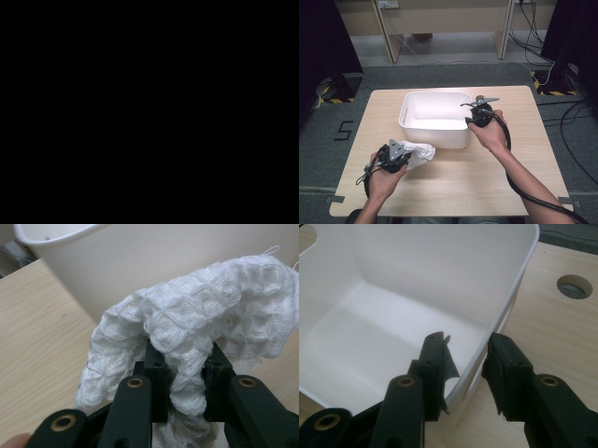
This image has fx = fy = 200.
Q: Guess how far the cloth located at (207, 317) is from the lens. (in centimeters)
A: approx. 8.1 centimeters
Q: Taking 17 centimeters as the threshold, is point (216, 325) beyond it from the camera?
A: no
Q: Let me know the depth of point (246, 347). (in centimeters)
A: approx. 10.3 centimeters
